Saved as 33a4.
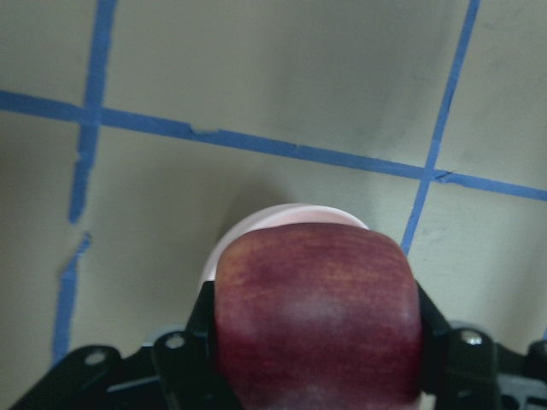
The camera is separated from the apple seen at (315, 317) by 5.2 in.
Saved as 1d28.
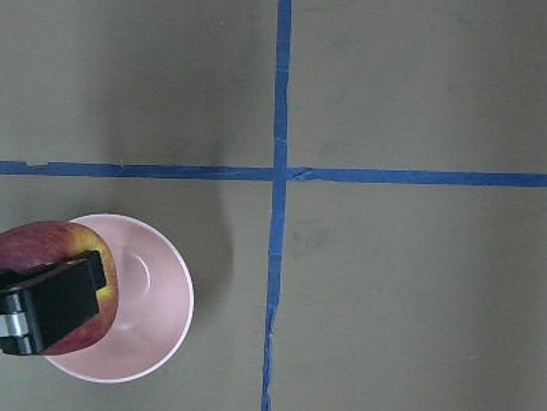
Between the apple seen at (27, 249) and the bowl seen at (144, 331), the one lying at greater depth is the bowl.
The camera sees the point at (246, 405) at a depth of 19.9 in.
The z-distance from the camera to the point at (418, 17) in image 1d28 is 18.7 in.
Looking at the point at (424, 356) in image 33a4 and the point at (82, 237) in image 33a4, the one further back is the point at (82, 237) in image 33a4.
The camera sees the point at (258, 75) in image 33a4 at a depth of 9.7 in.
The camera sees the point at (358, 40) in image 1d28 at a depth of 18.6 in.
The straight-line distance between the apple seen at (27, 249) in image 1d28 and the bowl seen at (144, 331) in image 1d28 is 7.1 in.
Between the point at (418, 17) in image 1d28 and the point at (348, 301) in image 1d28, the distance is 8.5 in.
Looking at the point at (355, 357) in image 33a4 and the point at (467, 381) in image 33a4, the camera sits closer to the point at (467, 381) in image 33a4.
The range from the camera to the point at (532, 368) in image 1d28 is 20.5 in.
